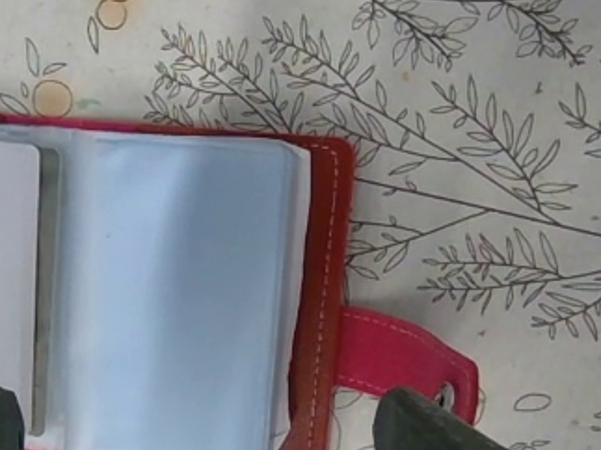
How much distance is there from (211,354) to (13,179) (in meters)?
0.074

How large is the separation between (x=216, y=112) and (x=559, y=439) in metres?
0.118

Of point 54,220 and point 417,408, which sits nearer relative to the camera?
point 417,408

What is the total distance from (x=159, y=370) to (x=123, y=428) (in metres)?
0.021

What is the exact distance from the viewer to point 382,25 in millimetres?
199

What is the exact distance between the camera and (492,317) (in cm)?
19.9

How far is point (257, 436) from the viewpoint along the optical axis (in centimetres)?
20.2

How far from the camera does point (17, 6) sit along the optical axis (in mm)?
224

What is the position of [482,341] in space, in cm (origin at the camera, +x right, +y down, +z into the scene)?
(4.4, 2.9, 20.1)

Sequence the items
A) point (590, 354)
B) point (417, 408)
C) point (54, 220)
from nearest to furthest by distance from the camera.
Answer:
point (417, 408)
point (590, 354)
point (54, 220)

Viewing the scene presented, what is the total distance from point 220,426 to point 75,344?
1.90 inches

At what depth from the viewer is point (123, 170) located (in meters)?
0.209

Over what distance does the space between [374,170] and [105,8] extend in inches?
3.32

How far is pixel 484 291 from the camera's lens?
199mm

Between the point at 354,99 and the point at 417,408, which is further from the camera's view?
the point at 354,99

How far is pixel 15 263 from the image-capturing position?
0.220 metres

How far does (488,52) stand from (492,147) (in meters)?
0.021

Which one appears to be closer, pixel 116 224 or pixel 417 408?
pixel 417 408

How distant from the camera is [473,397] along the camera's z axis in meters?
0.200

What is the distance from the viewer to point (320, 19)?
0.203 meters

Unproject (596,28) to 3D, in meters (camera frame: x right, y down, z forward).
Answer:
(0.063, -0.042, 0.188)

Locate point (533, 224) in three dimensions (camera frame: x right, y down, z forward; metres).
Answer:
(0.053, 0.000, 0.195)

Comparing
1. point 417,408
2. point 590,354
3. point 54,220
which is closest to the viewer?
point 417,408
